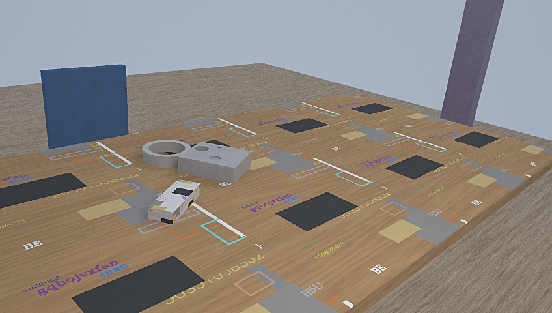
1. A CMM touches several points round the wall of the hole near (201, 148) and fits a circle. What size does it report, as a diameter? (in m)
0.03
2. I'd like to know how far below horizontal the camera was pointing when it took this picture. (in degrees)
22
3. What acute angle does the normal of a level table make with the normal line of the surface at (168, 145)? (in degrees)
90
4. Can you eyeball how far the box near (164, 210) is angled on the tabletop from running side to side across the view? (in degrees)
77
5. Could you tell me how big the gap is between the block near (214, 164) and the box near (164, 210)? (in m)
0.07
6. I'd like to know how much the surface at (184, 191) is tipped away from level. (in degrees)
0
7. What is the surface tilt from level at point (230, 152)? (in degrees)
0
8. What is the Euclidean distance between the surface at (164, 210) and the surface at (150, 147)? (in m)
0.29
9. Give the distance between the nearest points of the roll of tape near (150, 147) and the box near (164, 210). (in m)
0.10
